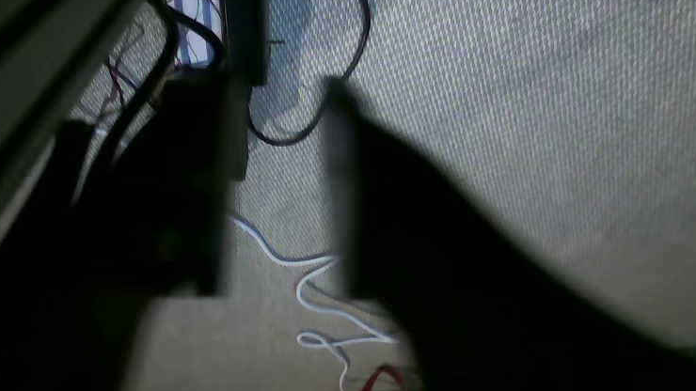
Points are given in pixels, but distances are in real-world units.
Next, the distance between the spot at (498, 64) and the spot at (669, 166). A rough figure will do. Spell it out.
thirty centimetres

Next, the distance between the spot at (233, 15) and the spot at (518, 133). A rough figure will do. Spell it out.
forty centimetres

Next, the distance between the spot at (444, 127) and the spot at (617, 37). A rough figure will do. Spell it out.
twenty-one centimetres

depth from camera for the spot at (669, 166)
A rough figure will do. Spell it out.
seventy-six centimetres

What depth does the camera see the spot at (498, 64) at? A rough figure will do. Spell it out.
sixty-three centimetres

Checking: how far is the spot at (339, 377) from my camera right now? A rough figure will do. Spell it out.
one hundred eleven centimetres

Tell me if the spot at (518, 133) is nearer to the camera than 30 centimetres. Return a boolean.
false

Ranking the spot at (233, 15) and the spot at (617, 37) by distance from the camera, which comes out farther?
the spot at (617, 37)

